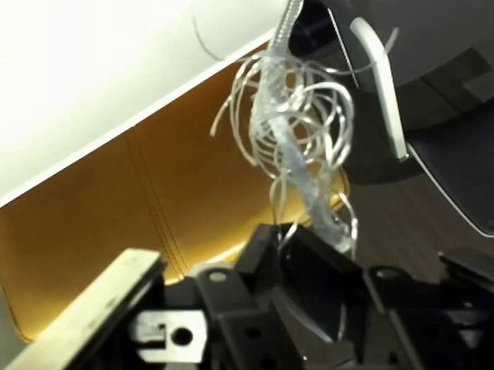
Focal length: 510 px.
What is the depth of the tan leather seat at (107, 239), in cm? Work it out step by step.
Physical size: about 27.1 cm
Endpoints: (8, 301), (241, 156)
Size in pixels = sqrt((241 - 8)^2 + (301 - 156)^2) = 274 px
Depth = focal length * physical size / size in pixels = 510 * 27.1 / 274 = 50.4 cm
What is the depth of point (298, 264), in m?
0.153
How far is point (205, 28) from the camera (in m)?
0.471
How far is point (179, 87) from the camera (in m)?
0.451
